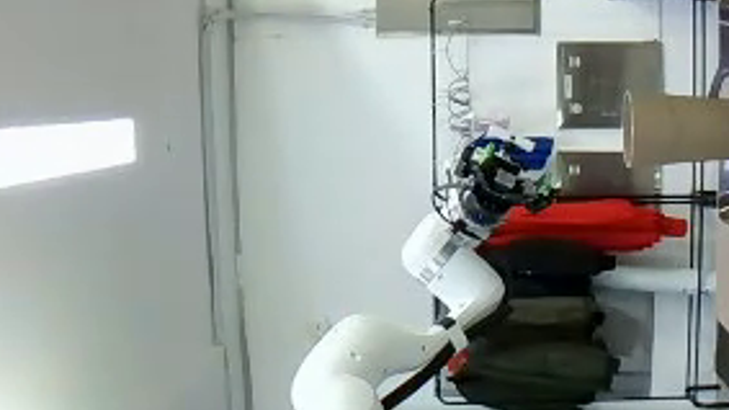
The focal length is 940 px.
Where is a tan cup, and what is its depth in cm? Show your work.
Location: (668, 130)
Opposite edges: (680, 96), (680, 161)
Size in pixels = 161 - 96 = 65 px
Actual size ≈ 7.1 cm
Distance from the camera = focal length × actual size / size in pixels = 940 × 7.1 / 65 = 102.7 cm
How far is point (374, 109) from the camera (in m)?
4.591
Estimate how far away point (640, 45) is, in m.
4.492
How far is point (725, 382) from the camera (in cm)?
462.9
